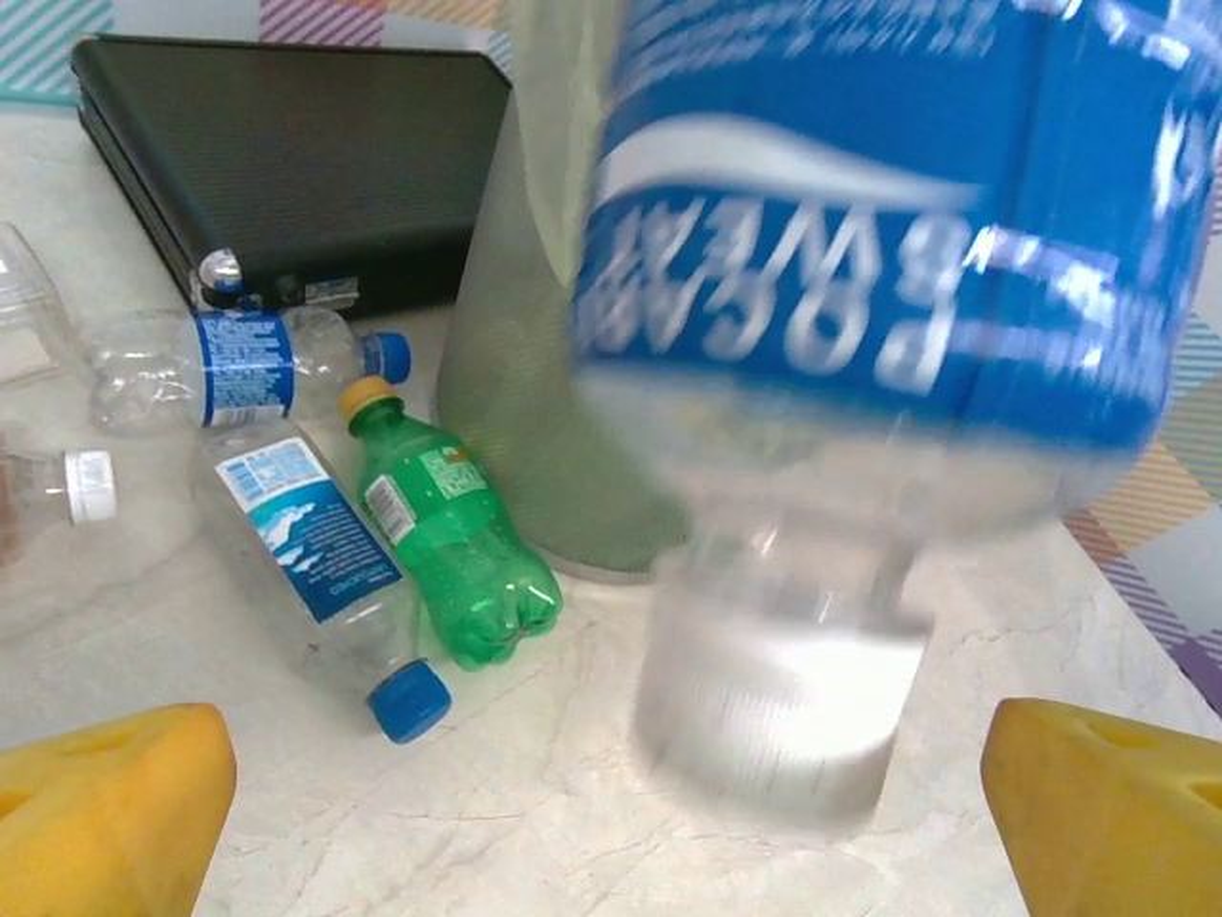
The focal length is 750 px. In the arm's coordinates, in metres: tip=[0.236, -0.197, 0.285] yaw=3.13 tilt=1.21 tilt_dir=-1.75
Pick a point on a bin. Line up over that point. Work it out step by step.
Bin: at (545, 440)
Going straight down, the gripper lands: below the picture
Gap right in the picture ≈ 0.042 m
Gap up in the picture ≈ 0.202 m
Picture right, in the arm's axes = (cos(yaw), sin(yaw)) = (cos(3.13), sin(3.13)) = (-1.000, 0.012)
Picture up, in the arm's axes = (-sin(yaw), cos(yaw)) = (-0.012, -1.000)
Move = gap right * picture right + gap up * picture up = 0.042 * (-1.000, 0.012) + 0.202 * (-0.012, -1.000) = (-0.044, -0.201) m
Goal = tip + move = (0.236, -0.197) + (-0.044, -0.201) = (0.192, -0.398) m
Distance to move = sqrt((-0.044)^2 + (-0.201)^2) = 0.206 m
Already lined up (within 0.02 m)? 0.206 >= 0.02, so no
